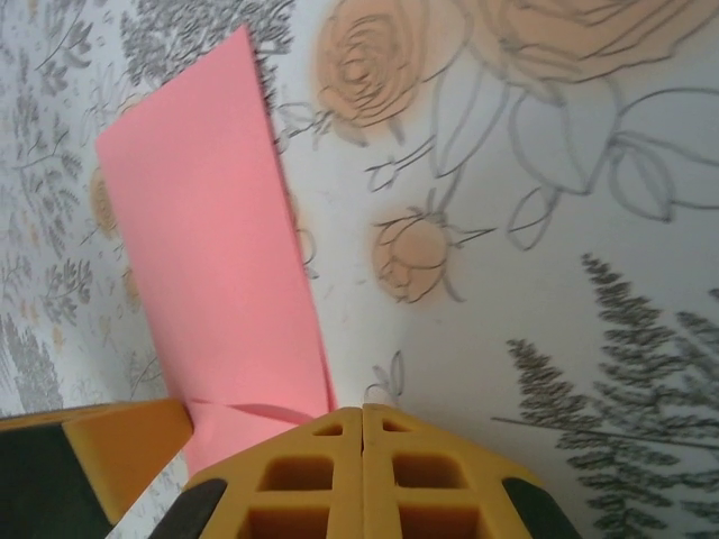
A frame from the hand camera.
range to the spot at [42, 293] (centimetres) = 27.9
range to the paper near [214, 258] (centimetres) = 13.5
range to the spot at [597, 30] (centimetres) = 6.0
